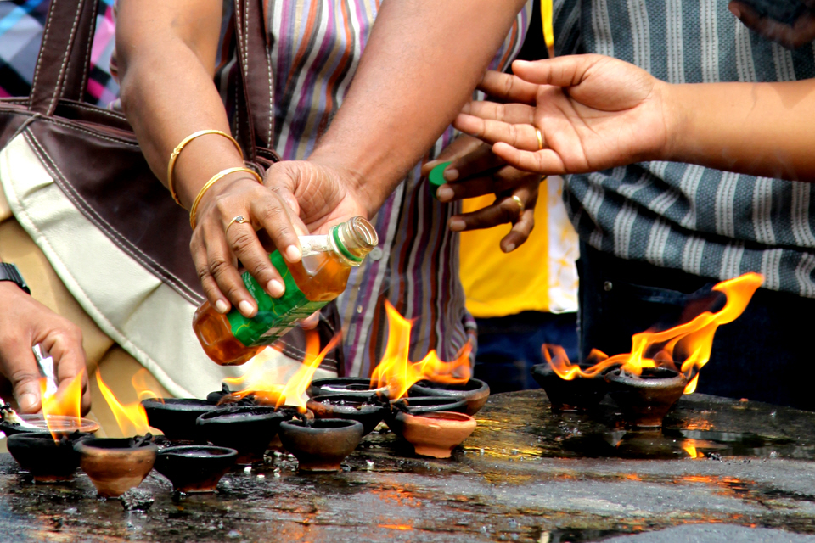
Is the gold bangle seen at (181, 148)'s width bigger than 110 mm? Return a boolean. false
